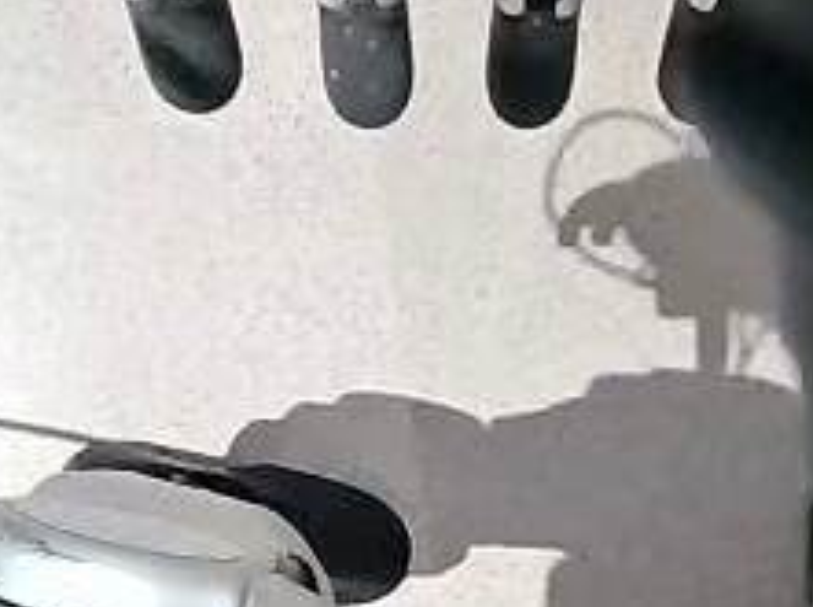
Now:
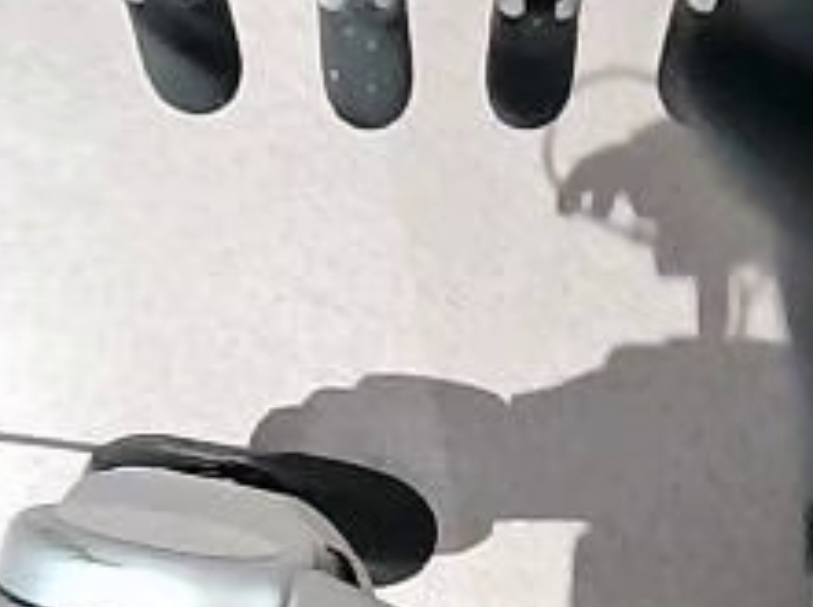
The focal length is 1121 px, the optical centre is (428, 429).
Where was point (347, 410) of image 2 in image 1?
[326, 425]
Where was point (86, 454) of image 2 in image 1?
[62, 458]
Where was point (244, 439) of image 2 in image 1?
[221, 450]
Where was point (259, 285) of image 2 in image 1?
[243, 297]
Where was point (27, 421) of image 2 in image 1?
[4, 423]
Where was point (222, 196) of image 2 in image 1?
[210, 208]
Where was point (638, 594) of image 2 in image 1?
out of view
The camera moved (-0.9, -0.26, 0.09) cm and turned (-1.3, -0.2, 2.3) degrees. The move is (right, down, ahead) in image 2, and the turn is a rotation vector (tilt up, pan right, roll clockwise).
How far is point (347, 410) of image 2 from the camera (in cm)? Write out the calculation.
In image 1: (326, 425)
Lens distortion: small
Corrected for the turn = (326, 425) rotated by (1.3, 0.2, -2.3) degrees = (329, 404)
Disparity in x = 329 − 347 = -18 px
Pixels from centre = 329 − 428 = -99 px
Depth = (focal length × move right − pixels from centre × move ahead) / disparity = (1121 × (-0.9) − (-99) × 0.09) / (-18) = (-1008.9 − (-8.91)) / (-18) = -999.99 / (-18) = 55.6 cm
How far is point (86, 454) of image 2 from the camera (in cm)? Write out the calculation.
In image 1: (62, 458)
Lens distortion: small
Corrected for the turn = (62, 458) rotated by (1.3, 0.2, -2.3) degrees = (67, 447)
Disparity in x = 67 − 86 = -19 px
Pixels from centre = 67 − 428 = -361 px
Depth = (focal length × move right − pixels from centre × move ahead) / disparity = (1121 × (-0.9) − (-361) × 0.09) / (-19) = (-1008.9 − (-32.49)) / (-19) = -976.41 / (-19) = 51.4 cm
